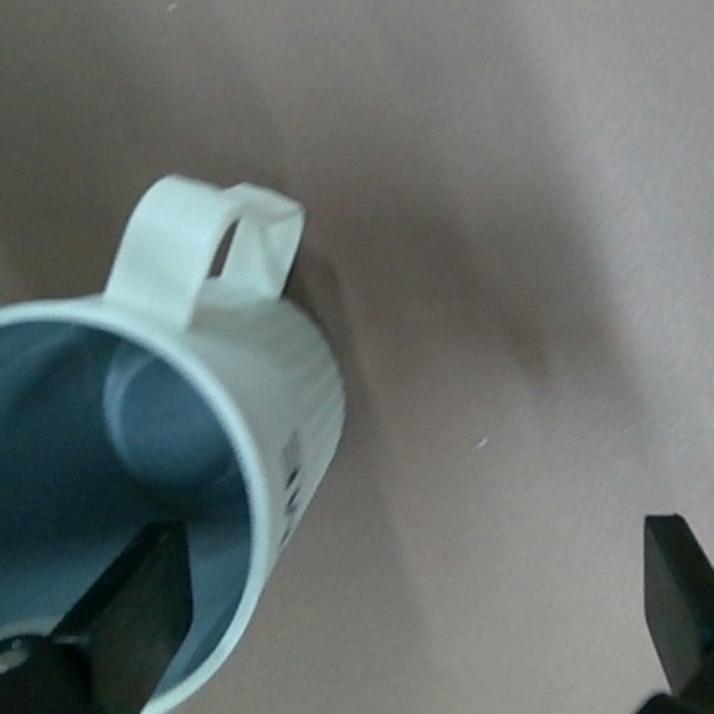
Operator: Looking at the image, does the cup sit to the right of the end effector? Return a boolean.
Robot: false
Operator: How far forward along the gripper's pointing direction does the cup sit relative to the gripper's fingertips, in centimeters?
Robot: 4.4 cm
